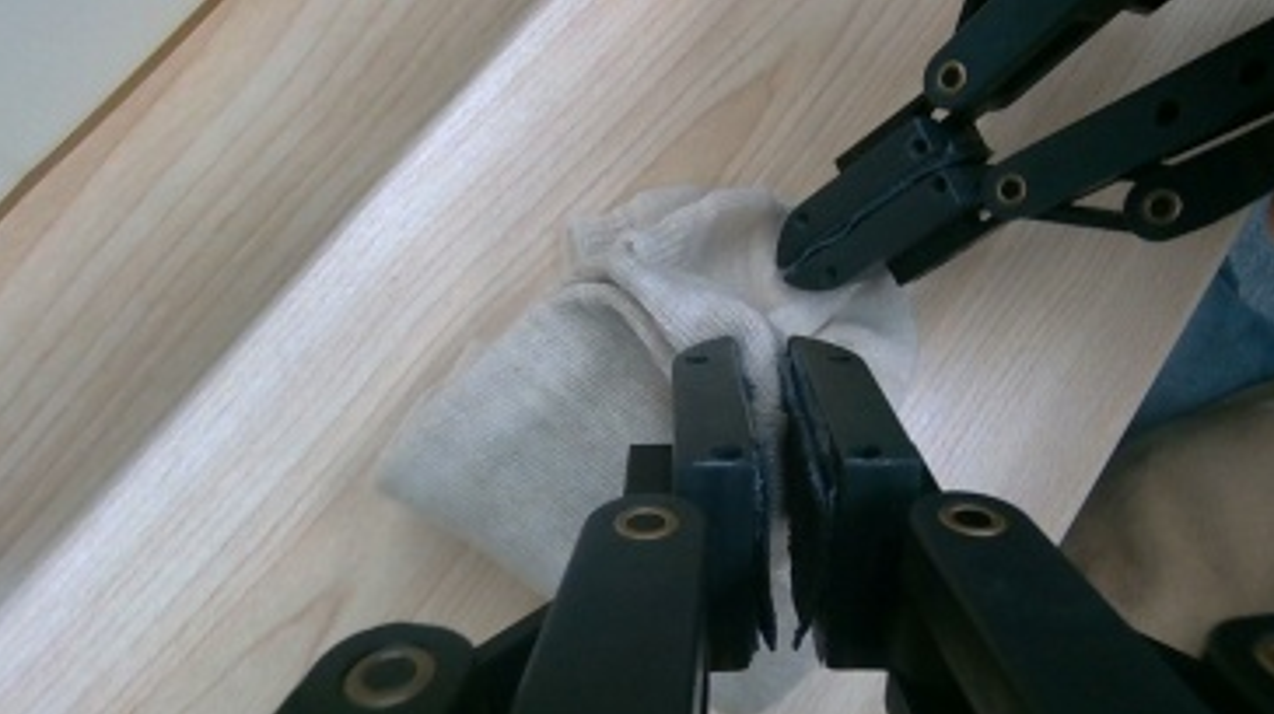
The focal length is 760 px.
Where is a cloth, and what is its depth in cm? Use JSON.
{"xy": [502, 463], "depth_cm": 12.9}
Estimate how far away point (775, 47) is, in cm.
17.2
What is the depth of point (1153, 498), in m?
0.21
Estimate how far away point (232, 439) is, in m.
0.14
